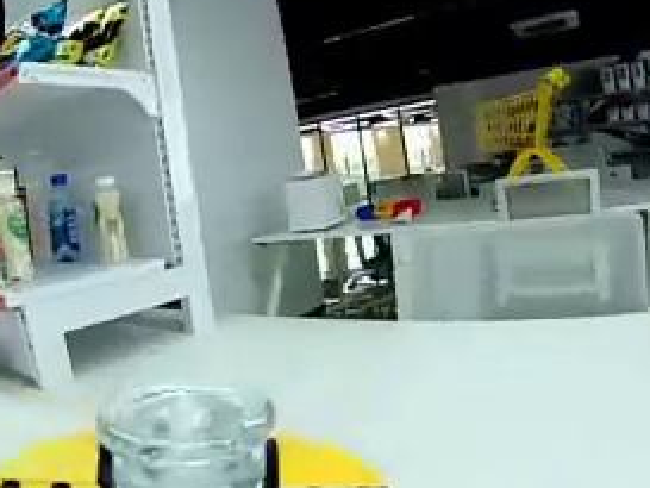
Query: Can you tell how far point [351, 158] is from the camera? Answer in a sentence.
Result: From the viewpoint of this photo, point [351, 158] is 5.40 m away.
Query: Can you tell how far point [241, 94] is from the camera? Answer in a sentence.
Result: From the viewpoint of this photo, point [241, 94] is 3.09 m away.
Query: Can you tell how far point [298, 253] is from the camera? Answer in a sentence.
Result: From the viewpoint of this photo, point [298, 253] is 3.33 m away.
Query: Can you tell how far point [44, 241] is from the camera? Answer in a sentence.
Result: From the viewpoint of this photo, point [44, 241] is 1.11 m away.
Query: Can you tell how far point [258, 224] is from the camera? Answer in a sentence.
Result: From the viewpoint of this photo, point [258, 224] is 3.12 m away.
